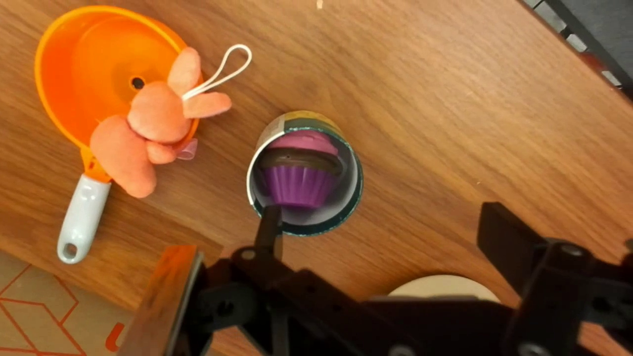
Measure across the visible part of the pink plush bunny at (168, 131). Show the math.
True size ≈ 4.5 cm
Edges: (136, 94), (191, 157)
Apparent size = √((191 - 136)² + (157 - 94)²) = 84 px
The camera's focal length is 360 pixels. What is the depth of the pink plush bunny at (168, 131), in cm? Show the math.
Depth = focal length × true size / apparent size = 360 × 4.5 / 84 = 19.3 cm
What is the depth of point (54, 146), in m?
0.243
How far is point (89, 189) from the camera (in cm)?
21.9
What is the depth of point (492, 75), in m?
0.248
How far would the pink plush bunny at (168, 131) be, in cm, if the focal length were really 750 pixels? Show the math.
Depth = focal length × true size / apparent size = 750 × 4.5 / 84 = 40.2 cm
